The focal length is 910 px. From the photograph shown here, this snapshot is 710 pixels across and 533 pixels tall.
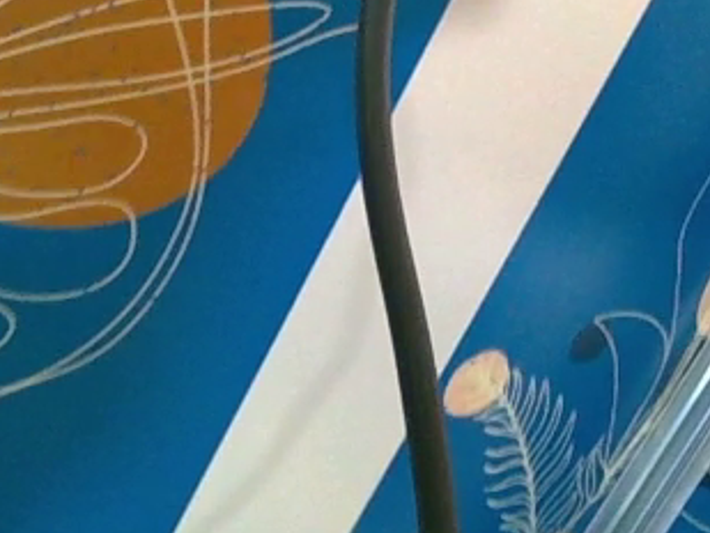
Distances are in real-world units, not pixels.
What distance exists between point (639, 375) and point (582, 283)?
0.13 metres

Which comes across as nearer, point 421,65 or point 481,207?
point 421,65

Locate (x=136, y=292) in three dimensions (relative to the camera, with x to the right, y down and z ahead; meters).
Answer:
(-0.097, 0.012, 0.416)

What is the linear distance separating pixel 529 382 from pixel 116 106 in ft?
1.12

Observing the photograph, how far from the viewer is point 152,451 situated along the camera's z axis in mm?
464

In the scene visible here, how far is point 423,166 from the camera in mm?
464

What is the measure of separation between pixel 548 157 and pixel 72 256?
261mm

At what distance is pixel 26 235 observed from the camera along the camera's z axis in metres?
0.38

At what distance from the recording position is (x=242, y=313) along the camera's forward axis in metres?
0.45

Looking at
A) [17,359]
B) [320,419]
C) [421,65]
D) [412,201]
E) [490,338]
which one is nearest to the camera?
[17,359]

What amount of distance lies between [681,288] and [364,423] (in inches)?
10.34

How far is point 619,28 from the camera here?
0.49 metres

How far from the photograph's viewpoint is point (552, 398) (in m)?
0.62

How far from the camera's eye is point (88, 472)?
450mm

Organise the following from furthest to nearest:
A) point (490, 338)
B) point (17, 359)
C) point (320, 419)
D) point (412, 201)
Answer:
point (490, 338)
point (320, 419)
point (412, 201)
point (17, 359)

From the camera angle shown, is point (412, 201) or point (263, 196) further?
point (412, 201)

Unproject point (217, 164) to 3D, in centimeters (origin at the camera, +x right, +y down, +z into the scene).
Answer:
(-6.0, -4.5, 40.5)

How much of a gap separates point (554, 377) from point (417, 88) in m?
0.26

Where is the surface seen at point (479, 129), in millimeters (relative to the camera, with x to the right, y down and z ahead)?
(66, -72, 471)

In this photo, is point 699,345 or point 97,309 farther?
point 699,345

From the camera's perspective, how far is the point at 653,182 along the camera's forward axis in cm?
56.2

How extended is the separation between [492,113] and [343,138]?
0.09m

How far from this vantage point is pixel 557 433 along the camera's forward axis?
64.1cm
